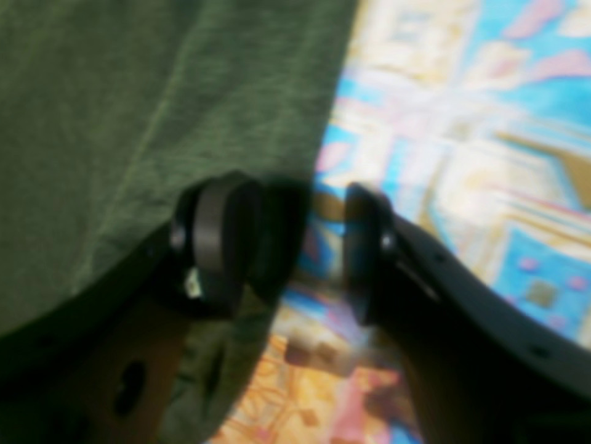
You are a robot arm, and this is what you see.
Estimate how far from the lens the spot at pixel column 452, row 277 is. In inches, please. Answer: 2.7 inches
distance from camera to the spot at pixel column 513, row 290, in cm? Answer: 10.9 centimetres
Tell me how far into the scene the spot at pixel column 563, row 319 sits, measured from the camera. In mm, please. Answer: 106 millimetres
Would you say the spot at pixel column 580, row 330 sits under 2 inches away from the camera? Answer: nope
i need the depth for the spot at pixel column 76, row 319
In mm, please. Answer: 60 millimetres
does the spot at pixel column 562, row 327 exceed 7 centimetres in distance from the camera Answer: yep
